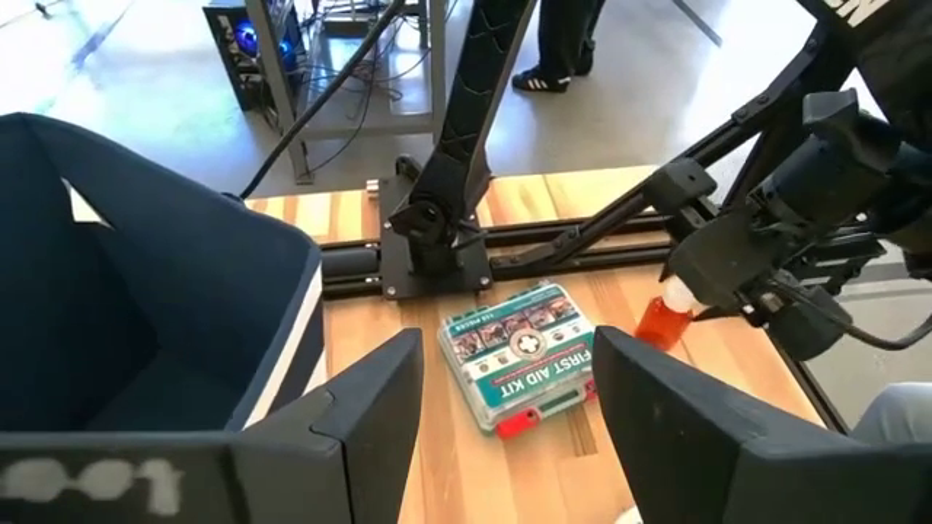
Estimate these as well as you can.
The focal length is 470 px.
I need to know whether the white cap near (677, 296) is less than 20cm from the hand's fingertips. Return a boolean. false
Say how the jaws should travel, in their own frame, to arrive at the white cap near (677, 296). right: 15.1cm, down: 9.1cm, forward: 24.0cm
